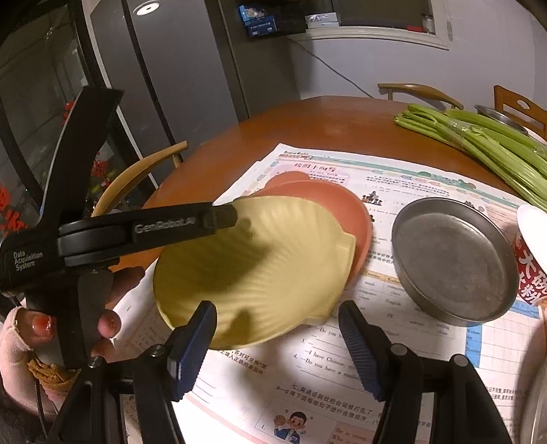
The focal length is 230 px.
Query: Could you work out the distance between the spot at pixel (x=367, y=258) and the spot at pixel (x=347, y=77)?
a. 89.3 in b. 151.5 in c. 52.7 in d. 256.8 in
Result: c
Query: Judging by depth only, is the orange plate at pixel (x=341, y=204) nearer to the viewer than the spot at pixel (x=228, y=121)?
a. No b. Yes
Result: b
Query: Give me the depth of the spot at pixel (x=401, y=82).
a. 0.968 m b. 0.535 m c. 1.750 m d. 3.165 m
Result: a
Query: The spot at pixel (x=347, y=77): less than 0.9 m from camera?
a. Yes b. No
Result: b
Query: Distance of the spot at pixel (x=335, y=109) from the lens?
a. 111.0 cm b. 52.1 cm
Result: b
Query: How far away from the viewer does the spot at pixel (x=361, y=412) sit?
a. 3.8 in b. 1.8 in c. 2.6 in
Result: a
